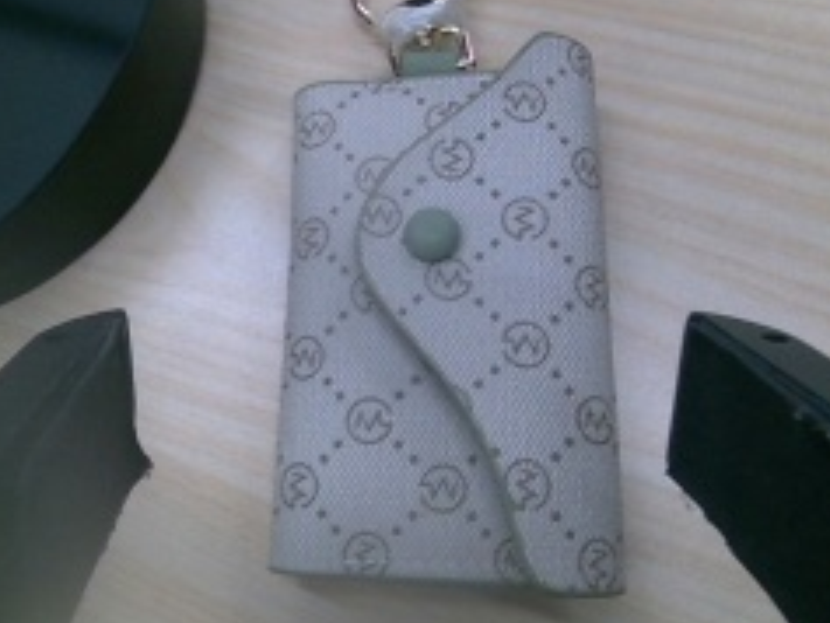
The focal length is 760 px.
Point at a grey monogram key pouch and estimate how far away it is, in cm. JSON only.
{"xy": [446, 474], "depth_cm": 13.8}
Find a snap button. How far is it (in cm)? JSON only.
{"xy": [432, 232], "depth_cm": 14.1}
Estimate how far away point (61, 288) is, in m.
0.183
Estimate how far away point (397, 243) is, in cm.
14.3
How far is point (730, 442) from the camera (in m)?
0.085
